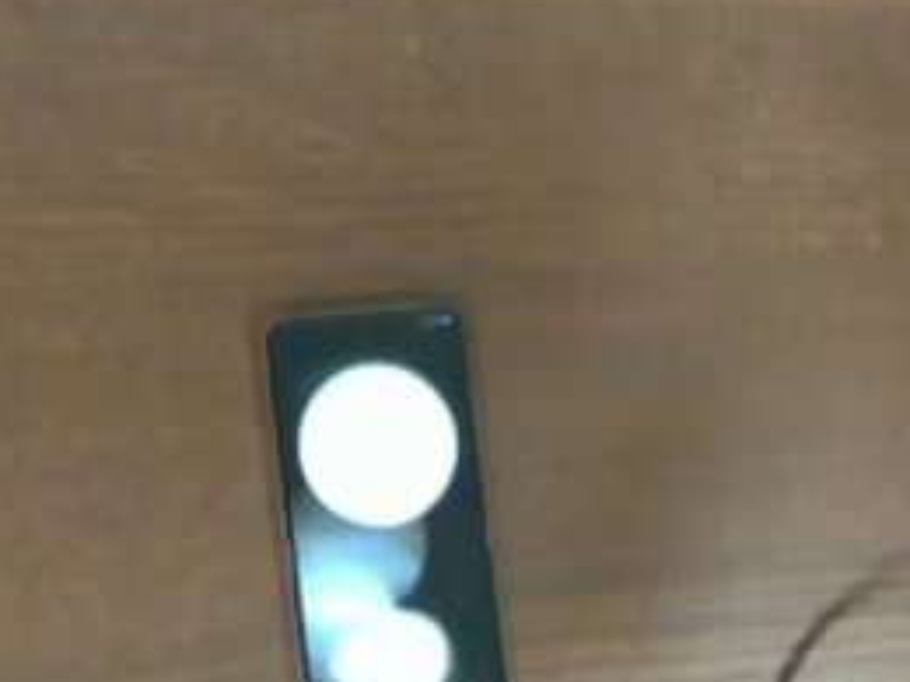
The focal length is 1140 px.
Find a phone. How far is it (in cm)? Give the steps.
Position in the image: (400, 634)
Edges: (293, 560), (487, 537)
Span in the image = √((487 - 293)² + (560 - 537)²) = 195 px
Real span ≈ 6.9 cm
Depth = focal length × real span / span in the image = 1140 × 6.9 / 195 = 40.3 cm
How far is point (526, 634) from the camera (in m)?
0.412
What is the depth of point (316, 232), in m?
0.406
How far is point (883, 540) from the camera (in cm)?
46.2
